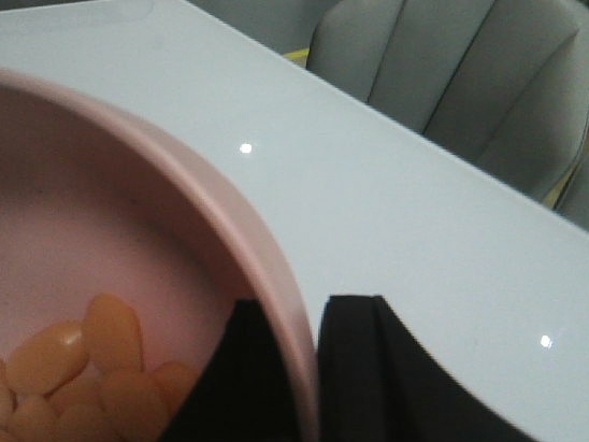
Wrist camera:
> For this photo, is the spot at pixel (x=398, y=164) or the spot at pixel (x=398, y=255) closer to the camera?
The spot at pixel (x=398, y=255), it seems.
> For this photo, is the spot at pixel (x=262, y=182) or the spot at pixel (x=321, y=74) closer to the camera?
The spot at pixel (x=262, y=182), it seems.
> For this photo, is the spot at pixel (x=161, y=50) or the spot at pixel (x=374, y=216) closer to the camera?
The spot at pixel (x=374, y=216), it seems.
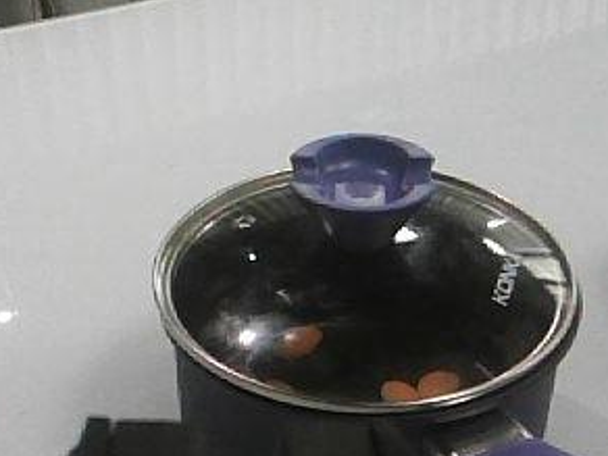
> For this photo, is the spot at pixel (x=159, y=277) or the spot at pixel (x=532, y=94) closer to the camera?
The spot at pixel (x=159, y=277), it seems.
> For this photo, is the spot at pixel (x=400, y=36) or the spot at pixel (x=238, y=140) closer to the camera?
The spot at pixel (x=238, y=140), it seems.
> For this photo, is the spot at pixel (x=454, y=432) or the spot at pixel (x=317, y=26) closer to the camera?
The spot at pixel (x=454, y=432), it seems.
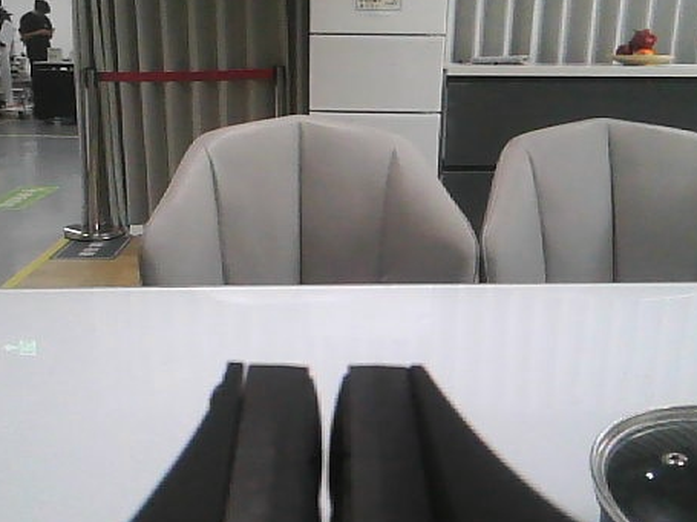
> For this photo, is the spot at pixel (x=654, y=421) or the spot at pixel (x=585, y=262) closer to the camera?
The spot at pixel (x=654, y=421), it seems.
> For this photo, is the spot at pixel (x=527, y=172) or the spot at pixel (x=95, y=501) closer to the camera?
The spot at pixel (x=95, y=501), it seems.
> For this photo, is the spot at pixel (x=648, y=187) or the spot at pixel (x=301, y=473) closer to the camera?
The spot at pixel (x=301, y=473), it seems.
